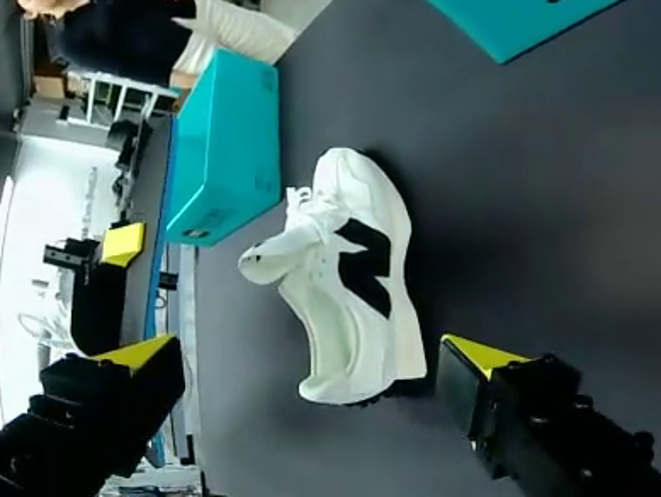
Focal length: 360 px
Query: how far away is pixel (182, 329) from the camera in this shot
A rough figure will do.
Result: about 1043 mm
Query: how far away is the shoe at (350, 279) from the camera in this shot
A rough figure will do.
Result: about 332 mm
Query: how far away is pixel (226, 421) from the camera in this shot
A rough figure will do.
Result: about 736 mm
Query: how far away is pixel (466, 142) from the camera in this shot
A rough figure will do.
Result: about 326 mm
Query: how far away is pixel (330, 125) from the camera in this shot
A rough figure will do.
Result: about 509 mm
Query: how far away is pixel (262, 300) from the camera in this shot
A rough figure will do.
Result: about 630 mm
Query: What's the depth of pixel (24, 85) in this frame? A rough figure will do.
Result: about 3206 mm
